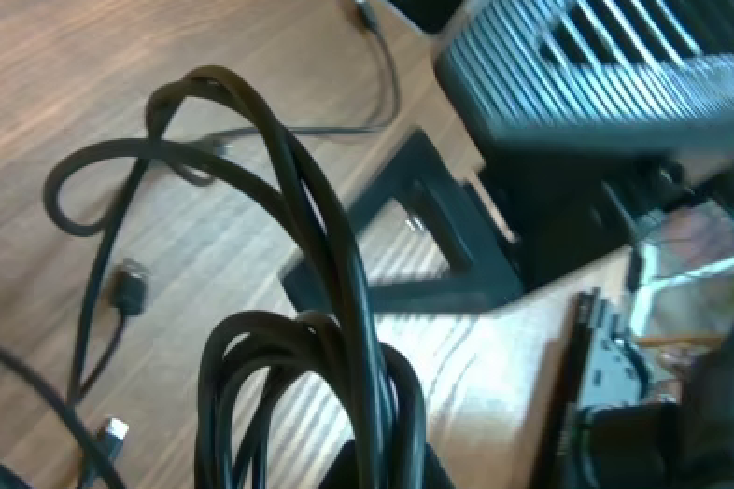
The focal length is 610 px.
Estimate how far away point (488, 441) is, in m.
0.395
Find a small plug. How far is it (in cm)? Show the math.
Position in the image: (127, 290)
Edge pixels: (128, 260), (128, 316)
Span in pixels = 316 - 260 = 56 px
True span ≈ 2.6 cm
Depth = focal length * true span / span in pixels = 610 * 2.6 / 56 = 28.3 cm
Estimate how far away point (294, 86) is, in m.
0.373
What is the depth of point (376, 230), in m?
0.382
